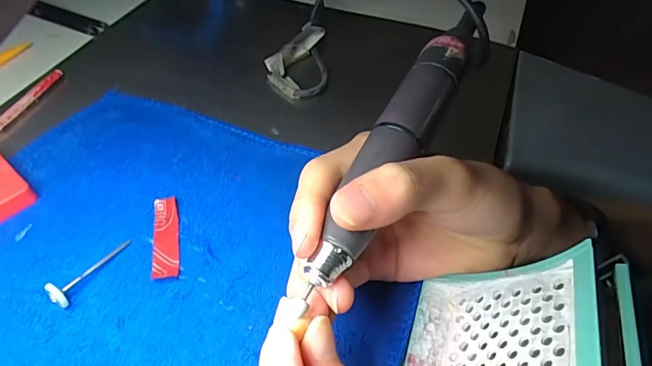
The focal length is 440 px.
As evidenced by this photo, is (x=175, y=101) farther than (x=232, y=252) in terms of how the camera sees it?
Yes

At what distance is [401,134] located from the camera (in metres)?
0.194

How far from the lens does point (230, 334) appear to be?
0.728 feet

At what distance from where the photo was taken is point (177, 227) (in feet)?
0.855

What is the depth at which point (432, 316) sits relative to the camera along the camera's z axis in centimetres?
22.4

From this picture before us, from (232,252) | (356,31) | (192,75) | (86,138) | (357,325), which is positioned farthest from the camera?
(356,31)

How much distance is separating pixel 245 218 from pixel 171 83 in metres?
0.158

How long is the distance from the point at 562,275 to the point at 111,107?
317 millimetres

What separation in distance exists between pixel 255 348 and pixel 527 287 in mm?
134

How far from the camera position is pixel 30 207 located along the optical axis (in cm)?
27.0

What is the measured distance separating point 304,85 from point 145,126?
0.405ft

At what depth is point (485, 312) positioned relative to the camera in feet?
0.696

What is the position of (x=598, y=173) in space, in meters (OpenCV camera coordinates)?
(0.207, -0.007, 0.332)

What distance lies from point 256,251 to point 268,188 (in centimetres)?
4.7

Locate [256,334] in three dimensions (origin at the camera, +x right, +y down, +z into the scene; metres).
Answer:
(-0.035, 0.077, 0.223)

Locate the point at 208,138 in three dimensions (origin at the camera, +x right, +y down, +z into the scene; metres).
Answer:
(-0.084, -0.031, 0.310)

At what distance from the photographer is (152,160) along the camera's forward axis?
298mm

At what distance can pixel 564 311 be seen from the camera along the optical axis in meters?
0.182

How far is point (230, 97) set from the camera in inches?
13.78

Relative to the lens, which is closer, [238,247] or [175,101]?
[238,247]

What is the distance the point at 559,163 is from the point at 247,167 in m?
0.230

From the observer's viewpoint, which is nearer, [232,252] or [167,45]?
[232,252]

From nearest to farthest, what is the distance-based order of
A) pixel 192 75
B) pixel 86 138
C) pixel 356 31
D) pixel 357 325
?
1. pixel 357 325
2. pixel 86 138
3. pixel 192 75
4. pixel 356 31
